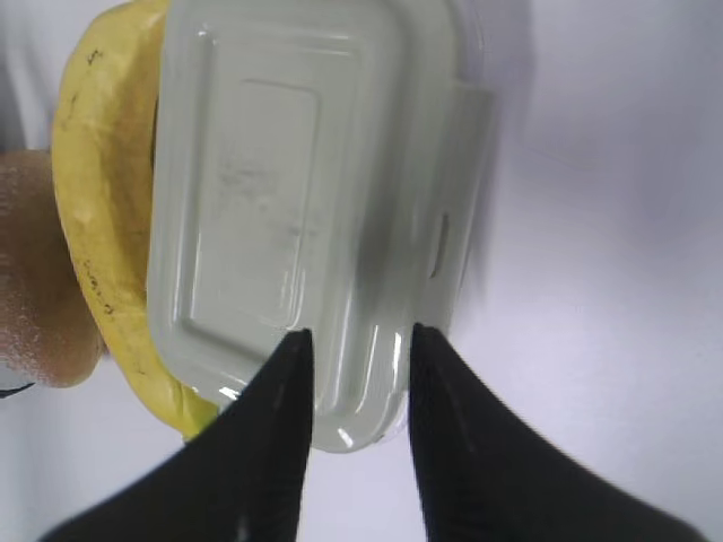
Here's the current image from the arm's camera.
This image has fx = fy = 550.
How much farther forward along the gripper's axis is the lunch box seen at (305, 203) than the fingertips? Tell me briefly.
The lunch box seen at (305, 203) is 4.8 cm ahead.

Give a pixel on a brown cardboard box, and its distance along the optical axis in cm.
No brown cardboard box in view, so I can't say.

